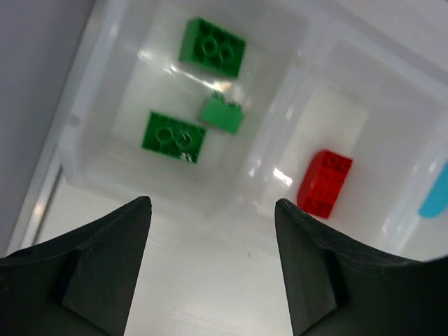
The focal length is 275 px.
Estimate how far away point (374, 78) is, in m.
0.196
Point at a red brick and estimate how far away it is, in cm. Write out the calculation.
Pixel: (324, 183)
Edge pixels: (304, 175), (340, 190)
Size in the image = sqrt((340 - 304)^2 + (190 - 175)^2) = 39 px
Real size: about 3.4 cm
Depth = focal length * real size / size in the image = 275 * 3.4 / 39 = 24.0 cm
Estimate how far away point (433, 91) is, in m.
0.187
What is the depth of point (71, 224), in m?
0.250
